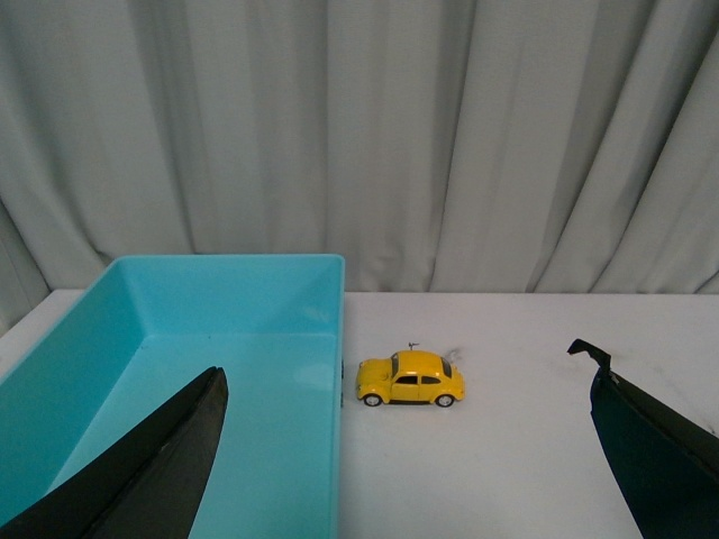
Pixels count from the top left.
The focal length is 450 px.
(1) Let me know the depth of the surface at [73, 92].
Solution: Around 0.448 meters.
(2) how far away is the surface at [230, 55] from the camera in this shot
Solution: Around 0.427 meters.
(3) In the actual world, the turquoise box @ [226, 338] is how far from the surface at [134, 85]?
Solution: Around 0.279 meters.
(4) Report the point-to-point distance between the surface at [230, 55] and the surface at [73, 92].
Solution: Around 0.169 meters.
